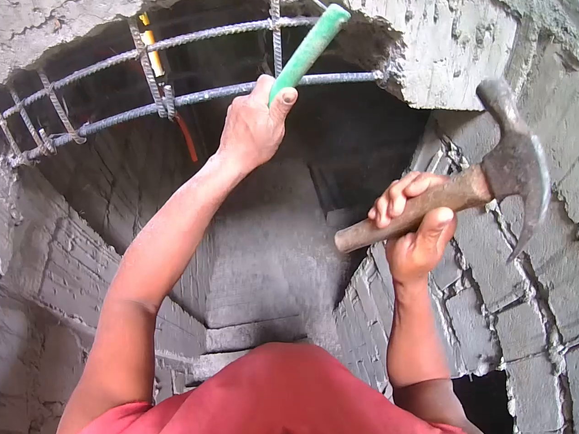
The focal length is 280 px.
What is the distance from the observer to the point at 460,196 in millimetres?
199

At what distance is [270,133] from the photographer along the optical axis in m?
0.34

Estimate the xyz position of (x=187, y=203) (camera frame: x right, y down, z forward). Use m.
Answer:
(-0.127, -0.018, 0.333)

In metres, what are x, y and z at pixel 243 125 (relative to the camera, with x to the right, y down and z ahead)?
(-0.056, -0.115, 0.333)

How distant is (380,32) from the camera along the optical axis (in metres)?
0.36

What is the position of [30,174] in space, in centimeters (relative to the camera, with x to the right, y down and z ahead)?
(-55.5, -9.9, 40.3)

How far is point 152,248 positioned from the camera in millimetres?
315

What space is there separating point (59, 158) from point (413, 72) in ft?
2.89

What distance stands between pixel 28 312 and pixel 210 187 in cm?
53.0

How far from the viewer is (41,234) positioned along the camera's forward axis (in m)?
0.43

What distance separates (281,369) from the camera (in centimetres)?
33.5

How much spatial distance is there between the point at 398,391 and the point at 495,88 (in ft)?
1.44

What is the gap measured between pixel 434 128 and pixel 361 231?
608mm

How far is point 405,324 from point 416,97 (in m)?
0.38

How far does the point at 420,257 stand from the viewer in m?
0.24

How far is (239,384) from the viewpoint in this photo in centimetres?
28.5

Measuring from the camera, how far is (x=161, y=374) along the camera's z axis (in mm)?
1007
